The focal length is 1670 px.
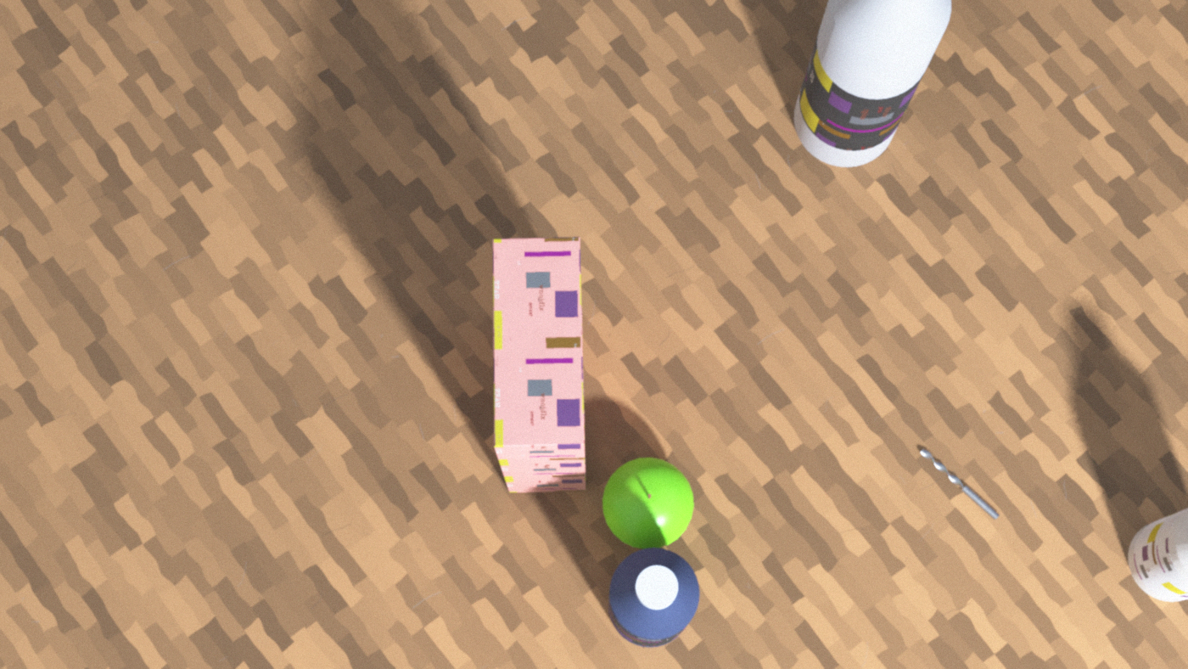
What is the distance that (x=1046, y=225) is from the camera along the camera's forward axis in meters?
1.424

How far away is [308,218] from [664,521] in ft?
1.328

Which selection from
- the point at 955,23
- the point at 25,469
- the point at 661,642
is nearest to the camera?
the point at 661,642

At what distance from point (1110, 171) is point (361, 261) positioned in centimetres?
64.6

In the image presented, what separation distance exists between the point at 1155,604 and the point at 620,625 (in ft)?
1.453

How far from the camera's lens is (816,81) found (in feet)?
4.336

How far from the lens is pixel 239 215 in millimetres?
1426

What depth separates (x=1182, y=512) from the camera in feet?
4.157

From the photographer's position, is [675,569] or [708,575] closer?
[675,569]

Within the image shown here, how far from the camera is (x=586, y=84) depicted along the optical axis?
1.454m

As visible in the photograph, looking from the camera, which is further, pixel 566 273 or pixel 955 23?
pixel 955 23

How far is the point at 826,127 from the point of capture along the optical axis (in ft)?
4.495

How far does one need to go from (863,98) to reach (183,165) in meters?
0.581

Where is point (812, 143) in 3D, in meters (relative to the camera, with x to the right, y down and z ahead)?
(0.186, -0.162, 1.419)

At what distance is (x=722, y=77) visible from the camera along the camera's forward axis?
145.6cm

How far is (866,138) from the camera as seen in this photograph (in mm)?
1371

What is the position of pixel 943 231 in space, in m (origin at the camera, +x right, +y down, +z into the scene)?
(0.297, -0.088, 1.422)
